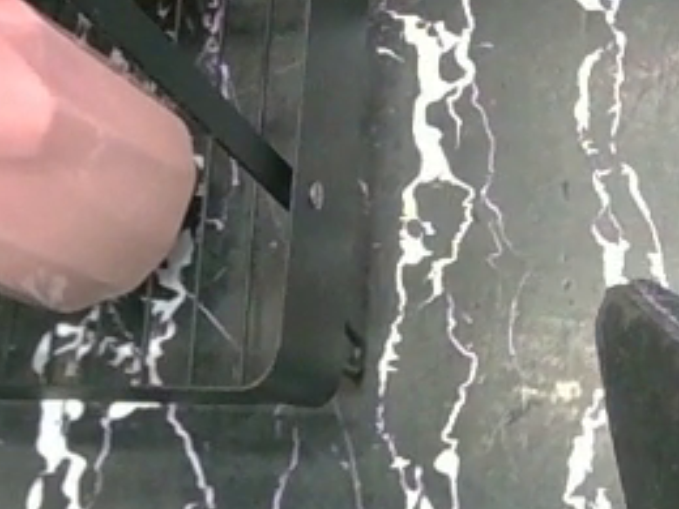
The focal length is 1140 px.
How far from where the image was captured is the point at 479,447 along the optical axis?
0.35 meters

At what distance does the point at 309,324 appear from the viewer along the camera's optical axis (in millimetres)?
324

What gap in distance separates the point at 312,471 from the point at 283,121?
0.402 feet

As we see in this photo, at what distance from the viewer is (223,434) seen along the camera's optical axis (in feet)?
1.25

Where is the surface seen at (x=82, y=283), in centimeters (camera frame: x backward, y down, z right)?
(-35.2, 0.9, -8.0)

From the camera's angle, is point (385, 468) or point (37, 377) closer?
point (385, 468)

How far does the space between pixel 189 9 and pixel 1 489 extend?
18.8 centimetres

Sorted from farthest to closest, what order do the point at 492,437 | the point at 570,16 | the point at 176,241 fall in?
the point at 176,241 > the point at 570,16 > the point at 492,437

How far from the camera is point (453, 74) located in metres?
0.39

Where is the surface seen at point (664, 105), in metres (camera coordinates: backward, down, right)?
(-0.359, -0.048, 0.104)

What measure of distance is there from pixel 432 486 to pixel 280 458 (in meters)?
0.05

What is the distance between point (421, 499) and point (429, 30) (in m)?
0.16

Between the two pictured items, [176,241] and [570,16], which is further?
[176,241]

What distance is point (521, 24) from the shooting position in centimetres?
38.2

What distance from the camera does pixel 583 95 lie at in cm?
36.9

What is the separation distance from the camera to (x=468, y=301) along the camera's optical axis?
36.4 cm

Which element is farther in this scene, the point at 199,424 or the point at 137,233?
the point at 199,424

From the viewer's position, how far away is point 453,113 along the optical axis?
0.38 meters

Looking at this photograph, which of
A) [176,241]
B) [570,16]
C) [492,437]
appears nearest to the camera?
[492,437]

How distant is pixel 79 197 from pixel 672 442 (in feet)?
0.78

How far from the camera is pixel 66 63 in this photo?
0.32m

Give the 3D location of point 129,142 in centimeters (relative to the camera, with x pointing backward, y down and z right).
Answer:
(-34.2, -3.4, -6.4)

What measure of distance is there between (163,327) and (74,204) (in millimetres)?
83
